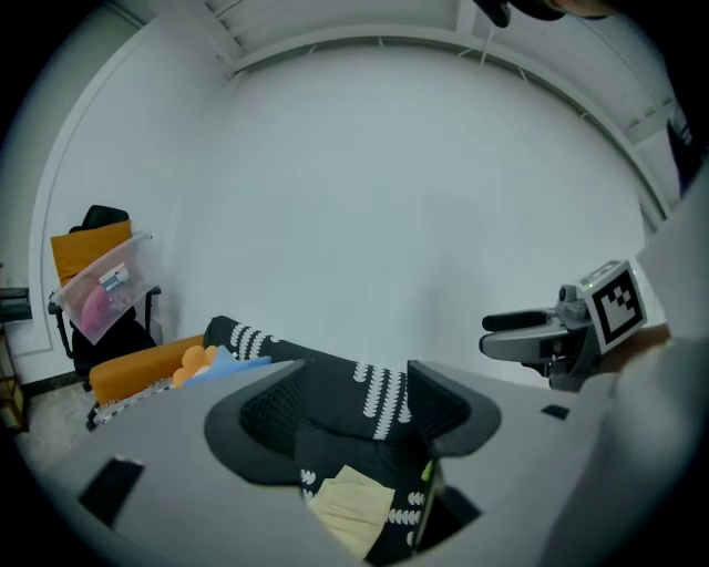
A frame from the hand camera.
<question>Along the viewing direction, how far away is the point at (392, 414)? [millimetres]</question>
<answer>519 mm</answer>
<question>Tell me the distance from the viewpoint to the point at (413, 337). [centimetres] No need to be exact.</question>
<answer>60 cm</answer>
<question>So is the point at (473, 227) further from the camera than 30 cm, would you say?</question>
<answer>yes</answer>
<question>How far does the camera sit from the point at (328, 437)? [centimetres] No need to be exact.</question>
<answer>49 cm</answer>
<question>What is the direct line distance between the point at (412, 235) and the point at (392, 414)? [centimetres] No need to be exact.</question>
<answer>68 cm</answer>
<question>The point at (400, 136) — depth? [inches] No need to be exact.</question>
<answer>23 in</answer>
